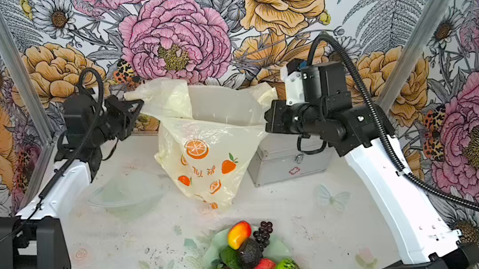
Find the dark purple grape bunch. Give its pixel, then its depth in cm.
(262, 236), 90.3 cm
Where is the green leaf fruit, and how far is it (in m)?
(229, 256), 0.864 m
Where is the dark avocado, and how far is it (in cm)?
(251, 251), 83.0 cm
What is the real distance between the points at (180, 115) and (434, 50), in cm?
75.0
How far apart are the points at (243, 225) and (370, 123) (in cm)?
47.1
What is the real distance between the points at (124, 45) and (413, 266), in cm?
91.3
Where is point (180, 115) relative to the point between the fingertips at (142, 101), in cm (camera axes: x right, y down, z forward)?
9.7, 3.8, -1.2
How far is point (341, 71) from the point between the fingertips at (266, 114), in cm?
24.0
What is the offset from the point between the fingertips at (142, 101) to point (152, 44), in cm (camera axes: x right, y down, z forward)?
0.4, -20.4, 16.4
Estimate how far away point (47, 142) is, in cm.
127.8
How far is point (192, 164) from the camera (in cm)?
82.8
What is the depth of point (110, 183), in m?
1.087
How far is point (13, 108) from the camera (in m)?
1.062
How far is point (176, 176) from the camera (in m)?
0.904
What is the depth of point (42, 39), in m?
1.003
